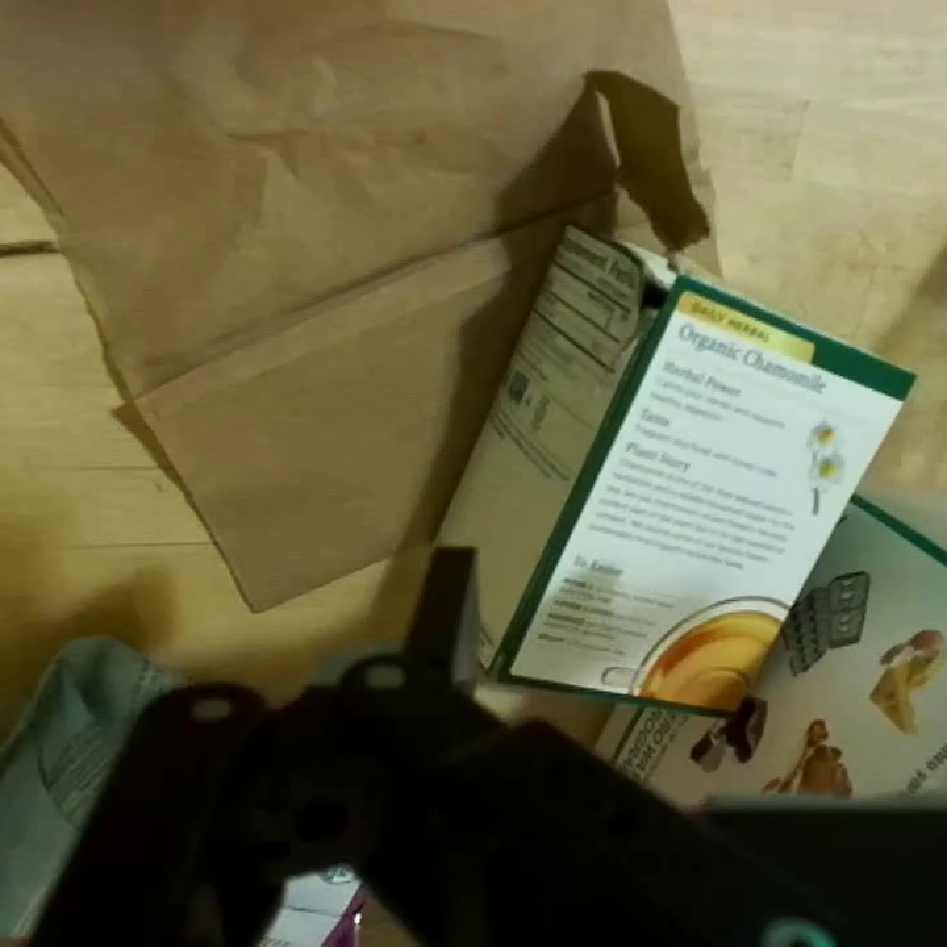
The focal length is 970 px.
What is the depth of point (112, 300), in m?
0.240
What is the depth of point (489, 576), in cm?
25.4
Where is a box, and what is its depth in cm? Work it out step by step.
Location: (685, 425)
Opposite edges: (564, 688), (743, 299)
Size in the image = sqrt((743 - 564)^2 + (688 - 299)^2) = 428 px
True size ≈ 10.7 cm
Depth = focal length * true size / size in the image = 970 * 10.7 / 428 = 24.2 cm
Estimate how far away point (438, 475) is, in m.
0.289
